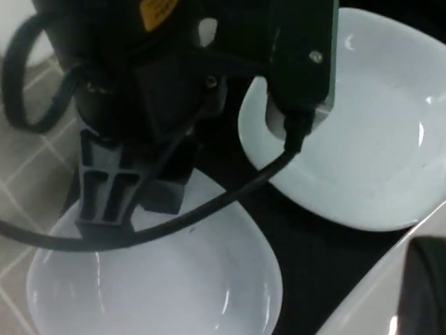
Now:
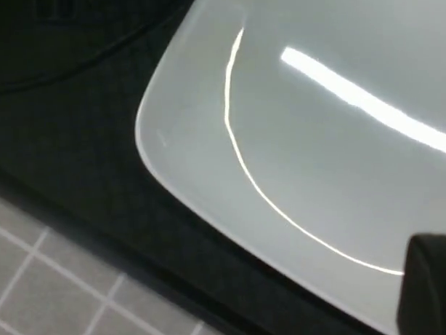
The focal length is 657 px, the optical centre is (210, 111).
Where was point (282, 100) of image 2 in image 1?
out of view
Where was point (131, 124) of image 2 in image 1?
out of view
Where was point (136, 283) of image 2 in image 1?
out of view
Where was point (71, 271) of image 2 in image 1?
out of view
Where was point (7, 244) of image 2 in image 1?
out of view
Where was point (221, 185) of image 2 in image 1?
out of view
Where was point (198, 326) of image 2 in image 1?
out of view
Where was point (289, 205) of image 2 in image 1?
out of view
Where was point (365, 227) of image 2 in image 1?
out of view
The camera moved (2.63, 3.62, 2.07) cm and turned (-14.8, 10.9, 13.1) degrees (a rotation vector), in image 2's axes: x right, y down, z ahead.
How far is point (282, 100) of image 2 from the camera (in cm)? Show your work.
Match in image 1: out of view, so can't triangulate
Estimated depth ≈ 34.8 cm
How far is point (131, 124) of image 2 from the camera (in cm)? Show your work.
Match in image 1: out of view, so can't triangulate
Estimated depth ≈ 35.1 cm
